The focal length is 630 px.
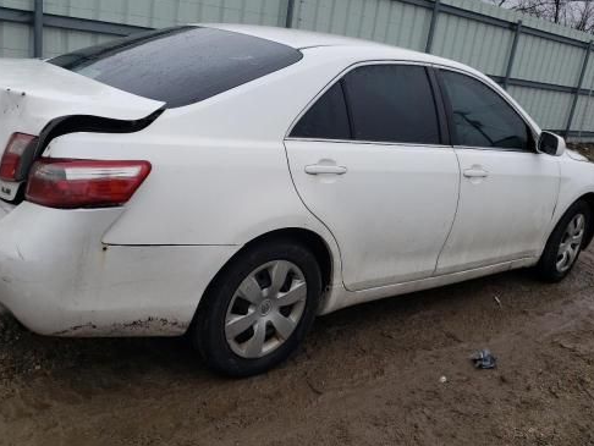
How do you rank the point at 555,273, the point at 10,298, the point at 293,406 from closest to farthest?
the point at 10,298 < the point at 293,406 < the point at 555,273

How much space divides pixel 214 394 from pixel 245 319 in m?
0.37

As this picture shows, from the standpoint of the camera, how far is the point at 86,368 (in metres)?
2.95

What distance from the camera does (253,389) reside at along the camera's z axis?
2975 millimetres

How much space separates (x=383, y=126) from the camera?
3.32m

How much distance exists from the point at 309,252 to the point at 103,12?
4738 mm

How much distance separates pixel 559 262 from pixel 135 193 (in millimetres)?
3716

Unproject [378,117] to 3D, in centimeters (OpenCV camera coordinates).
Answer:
(42, -55, 330)

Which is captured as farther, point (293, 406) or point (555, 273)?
point (555, 273)

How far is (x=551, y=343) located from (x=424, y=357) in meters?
0.97

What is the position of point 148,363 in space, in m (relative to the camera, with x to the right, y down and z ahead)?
(-0.72, 0.68, 3.08)

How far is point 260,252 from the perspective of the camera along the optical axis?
2.77 meters

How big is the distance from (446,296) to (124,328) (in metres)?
2.62

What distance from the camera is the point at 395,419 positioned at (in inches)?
115

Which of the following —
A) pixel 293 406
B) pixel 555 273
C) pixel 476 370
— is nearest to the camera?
pixel 293 406

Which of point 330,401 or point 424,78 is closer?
point 330,401

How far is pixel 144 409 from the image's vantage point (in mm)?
2730

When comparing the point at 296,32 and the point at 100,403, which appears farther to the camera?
the point at 296,32

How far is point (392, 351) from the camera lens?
357 centimetres

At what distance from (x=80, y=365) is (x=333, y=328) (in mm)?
1462

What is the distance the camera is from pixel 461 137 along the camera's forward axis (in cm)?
376

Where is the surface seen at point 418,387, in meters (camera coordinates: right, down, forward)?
(0.61, 0.83, 3.22)

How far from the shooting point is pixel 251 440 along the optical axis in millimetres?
2634
